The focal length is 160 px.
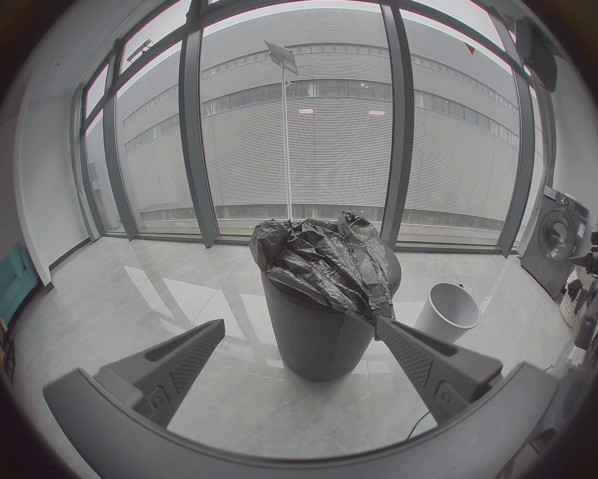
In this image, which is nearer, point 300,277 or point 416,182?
point 300,277

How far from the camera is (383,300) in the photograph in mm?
209

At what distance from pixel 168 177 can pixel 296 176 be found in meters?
1.136

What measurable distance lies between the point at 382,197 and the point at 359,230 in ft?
2.659

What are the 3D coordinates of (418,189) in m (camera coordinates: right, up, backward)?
(0.827, 0.351, -0.932)

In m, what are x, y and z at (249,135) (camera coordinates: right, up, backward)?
(-0.332, 0.700, -0.939)

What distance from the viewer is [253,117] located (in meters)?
0.879

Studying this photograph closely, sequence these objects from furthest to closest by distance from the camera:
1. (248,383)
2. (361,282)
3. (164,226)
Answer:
(164,226) > (248,383) > (361,282)

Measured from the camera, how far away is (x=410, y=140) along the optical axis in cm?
72.8

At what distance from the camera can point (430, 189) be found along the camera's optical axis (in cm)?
91.7

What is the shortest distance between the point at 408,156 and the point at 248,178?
41.68 inches

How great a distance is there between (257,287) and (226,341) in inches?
12.96

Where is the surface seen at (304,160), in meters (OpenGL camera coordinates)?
(0.036, 0.516, -0.986)

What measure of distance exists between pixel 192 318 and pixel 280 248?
2.352ft

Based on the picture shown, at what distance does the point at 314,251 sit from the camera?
0.295 metres

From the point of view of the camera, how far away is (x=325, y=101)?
2.588 feet

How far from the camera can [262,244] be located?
0.268 m

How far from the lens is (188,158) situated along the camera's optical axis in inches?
36.95

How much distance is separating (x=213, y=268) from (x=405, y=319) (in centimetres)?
114.3

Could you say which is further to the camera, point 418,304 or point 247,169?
point 247,169

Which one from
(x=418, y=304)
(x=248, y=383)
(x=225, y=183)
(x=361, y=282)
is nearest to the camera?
(x=361, y=282)

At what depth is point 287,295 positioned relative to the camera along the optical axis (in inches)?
10.24

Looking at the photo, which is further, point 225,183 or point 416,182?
point 225,183
